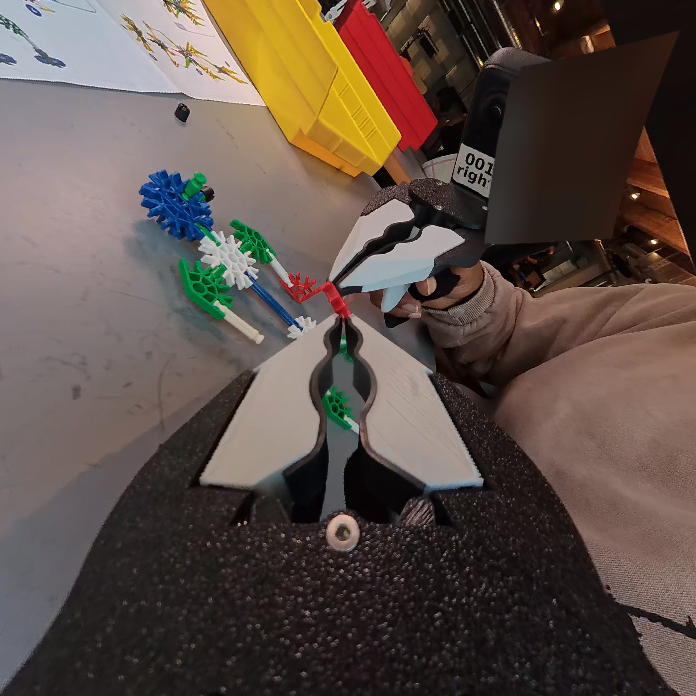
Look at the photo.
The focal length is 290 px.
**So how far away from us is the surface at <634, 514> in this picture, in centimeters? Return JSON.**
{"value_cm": 19}

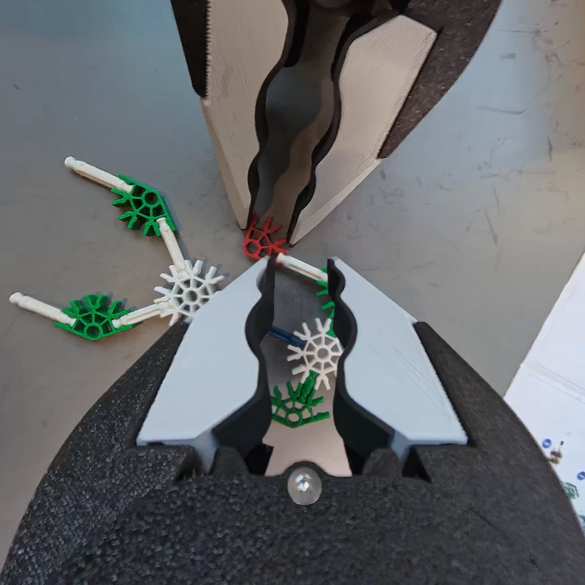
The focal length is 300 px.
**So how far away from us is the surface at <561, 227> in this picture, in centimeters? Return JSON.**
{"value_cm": 18}

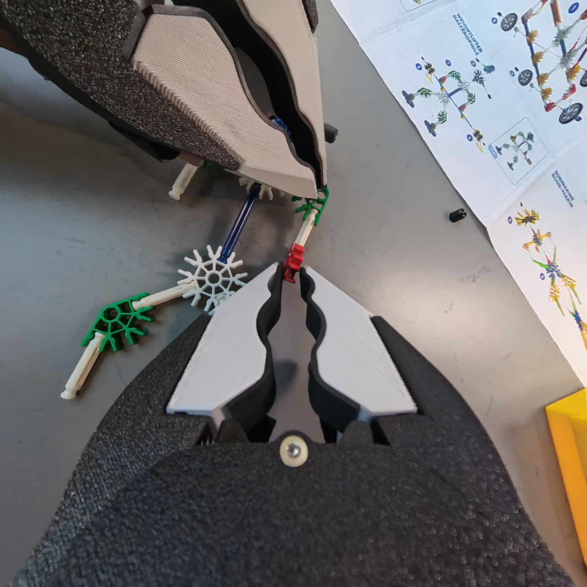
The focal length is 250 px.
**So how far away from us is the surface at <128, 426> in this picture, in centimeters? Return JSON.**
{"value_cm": 6}

